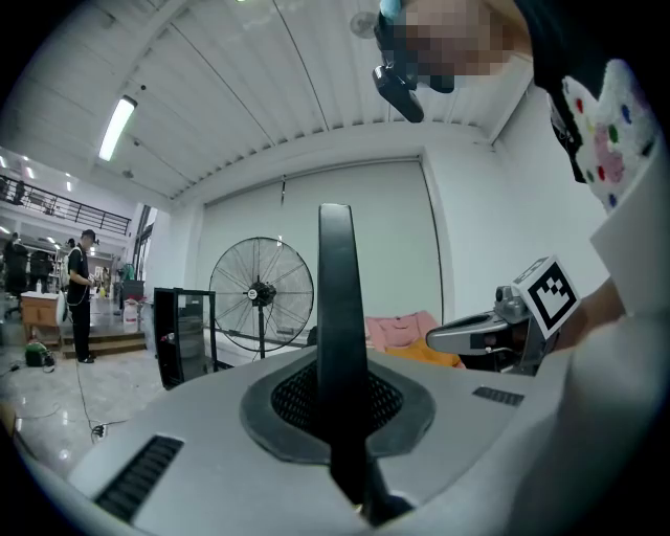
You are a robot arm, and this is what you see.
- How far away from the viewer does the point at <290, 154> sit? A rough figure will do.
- 170 cm
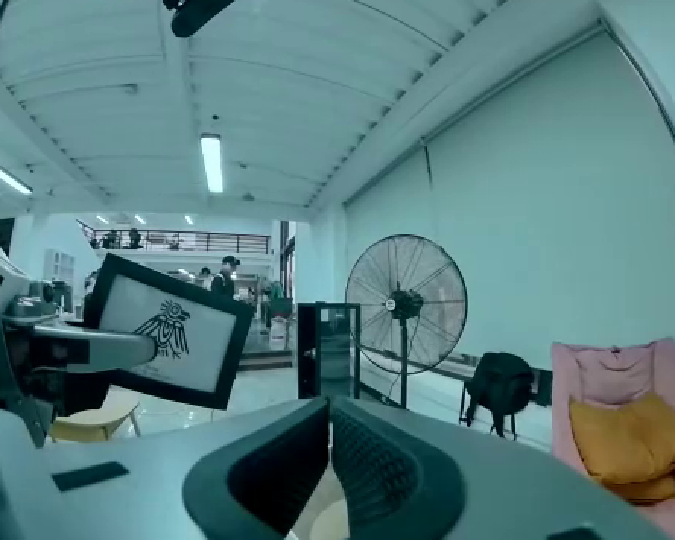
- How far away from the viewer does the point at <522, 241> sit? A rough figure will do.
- 124 cm
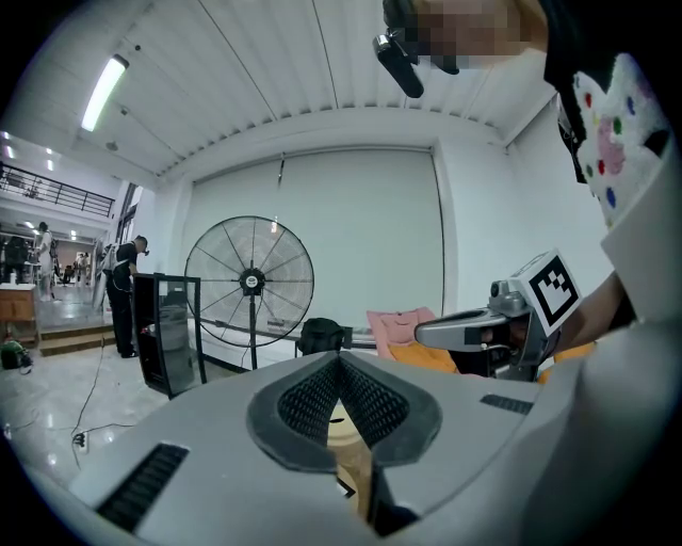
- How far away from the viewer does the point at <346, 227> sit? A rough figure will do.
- 155 cm
